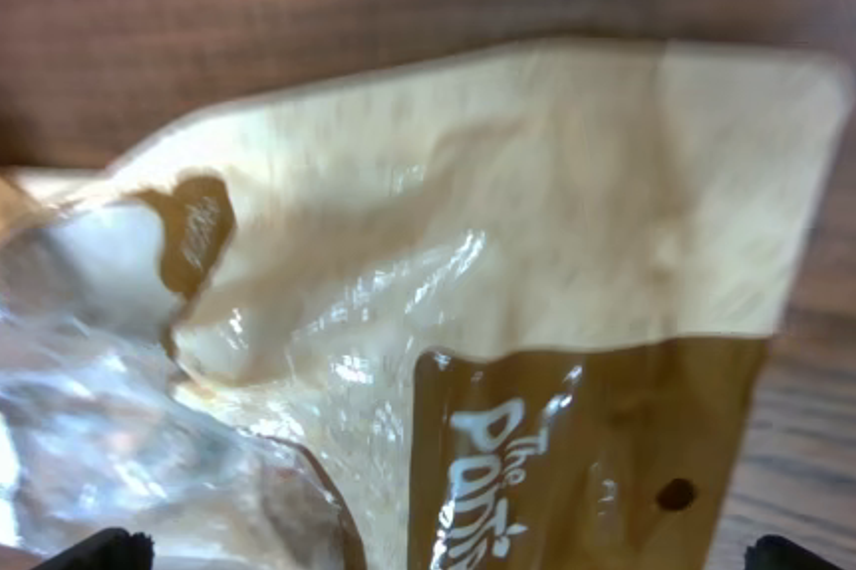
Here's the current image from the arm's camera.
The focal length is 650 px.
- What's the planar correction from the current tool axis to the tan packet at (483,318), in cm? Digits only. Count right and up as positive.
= [0.5, 3.0]
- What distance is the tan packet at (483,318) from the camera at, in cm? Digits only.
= 10.2
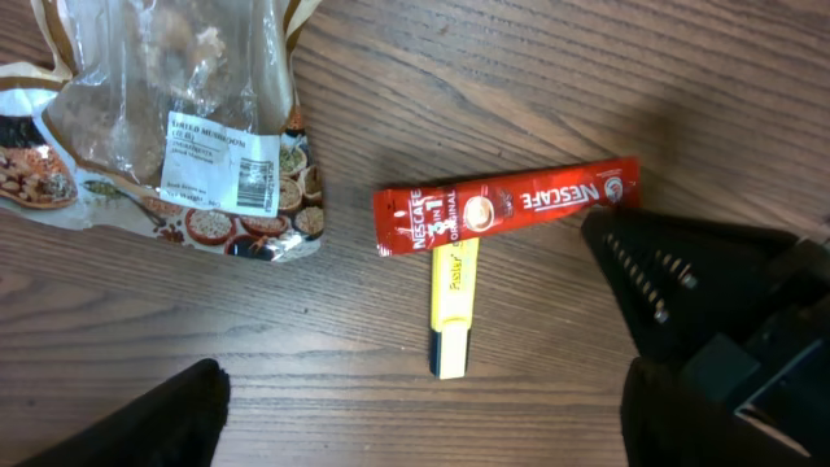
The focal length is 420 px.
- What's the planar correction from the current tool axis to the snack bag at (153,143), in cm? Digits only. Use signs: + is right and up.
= [-10.6, 3.1]
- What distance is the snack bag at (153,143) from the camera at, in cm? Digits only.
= 17.0
